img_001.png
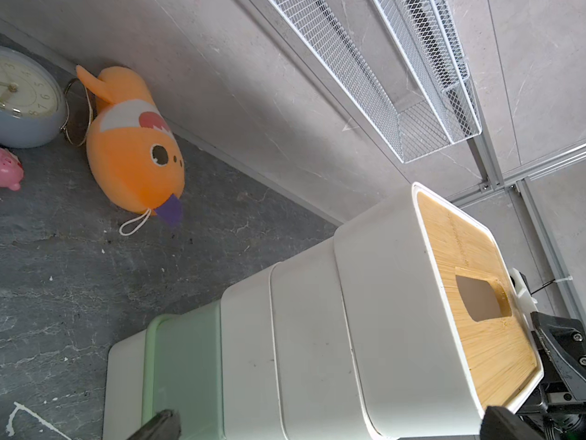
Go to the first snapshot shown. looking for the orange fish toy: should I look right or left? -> left
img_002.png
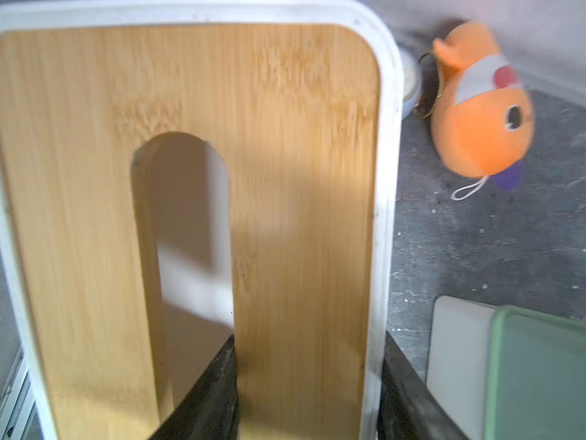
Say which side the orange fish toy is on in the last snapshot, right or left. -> right
